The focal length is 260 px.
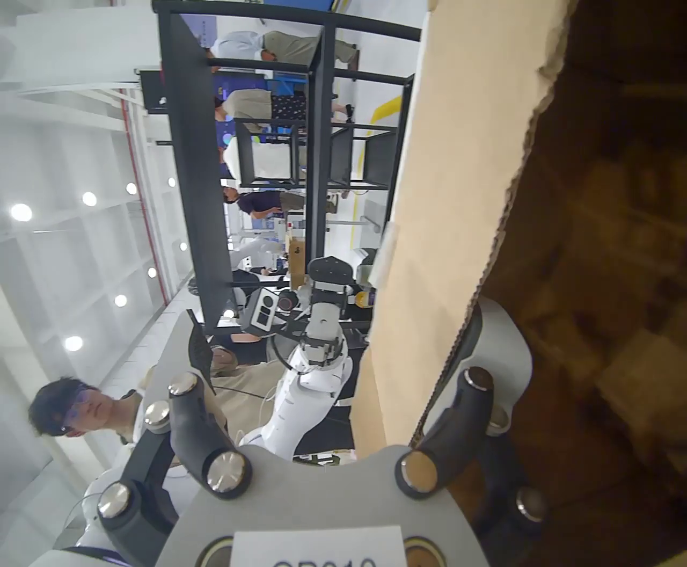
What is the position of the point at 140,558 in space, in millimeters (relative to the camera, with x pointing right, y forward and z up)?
(-43, 50, -60)

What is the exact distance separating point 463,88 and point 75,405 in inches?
45.14

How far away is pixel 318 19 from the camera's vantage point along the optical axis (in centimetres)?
47.7

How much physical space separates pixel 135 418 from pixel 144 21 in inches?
137.58

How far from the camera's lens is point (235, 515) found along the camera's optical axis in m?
0.05

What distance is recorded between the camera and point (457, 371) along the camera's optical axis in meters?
0.08

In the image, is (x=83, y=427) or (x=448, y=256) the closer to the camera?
(x=448, y=256)

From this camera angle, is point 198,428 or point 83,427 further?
point 83,427

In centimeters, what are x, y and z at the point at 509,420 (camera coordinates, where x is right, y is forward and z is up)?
(5.0, 7.3, -4.0)

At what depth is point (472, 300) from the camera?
0.09m

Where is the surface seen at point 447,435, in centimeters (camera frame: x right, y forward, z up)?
(2.7, 6.3, -3.8)

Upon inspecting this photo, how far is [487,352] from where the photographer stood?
0.08m

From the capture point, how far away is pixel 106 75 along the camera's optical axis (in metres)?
2.38

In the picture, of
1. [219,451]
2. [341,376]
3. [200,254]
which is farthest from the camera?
[200,254]

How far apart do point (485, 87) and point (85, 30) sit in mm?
4021

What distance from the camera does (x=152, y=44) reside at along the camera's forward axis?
231.6 centimetres

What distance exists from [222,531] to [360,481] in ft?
0.09

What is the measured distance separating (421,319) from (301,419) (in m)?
0.45

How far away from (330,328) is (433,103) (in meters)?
0.29

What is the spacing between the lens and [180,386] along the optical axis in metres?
0.07

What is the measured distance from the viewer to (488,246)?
80 mm

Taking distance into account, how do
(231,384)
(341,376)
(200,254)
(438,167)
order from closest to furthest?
(438,167)
(341,376)
(200,254)
(231,384)

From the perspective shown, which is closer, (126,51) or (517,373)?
(517,373)
